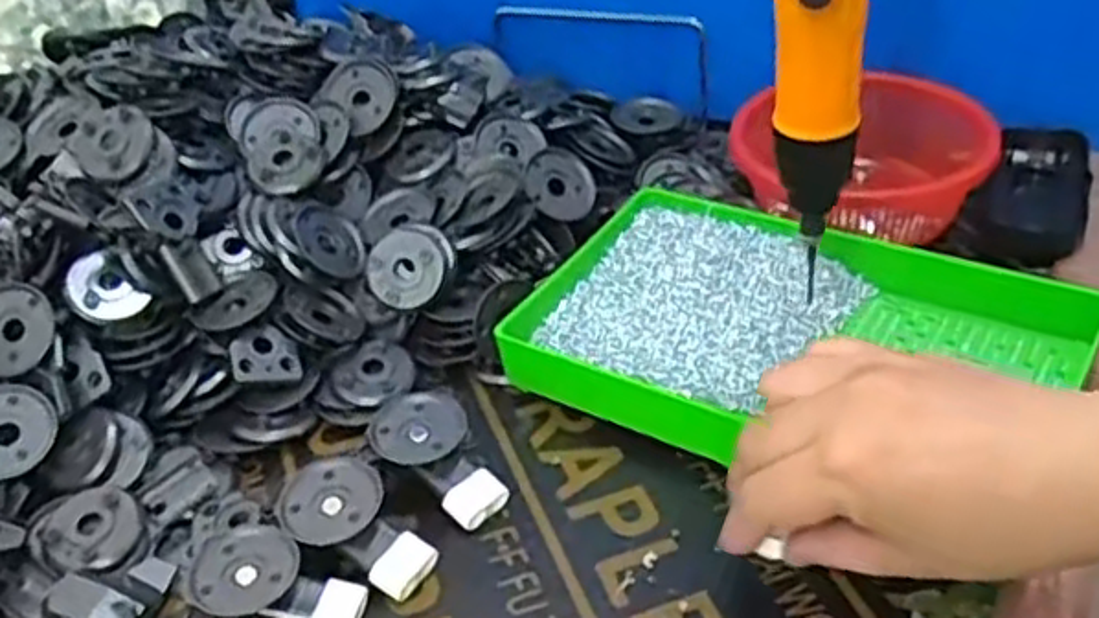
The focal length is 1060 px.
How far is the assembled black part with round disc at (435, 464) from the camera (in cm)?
48.1
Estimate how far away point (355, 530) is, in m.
0.44
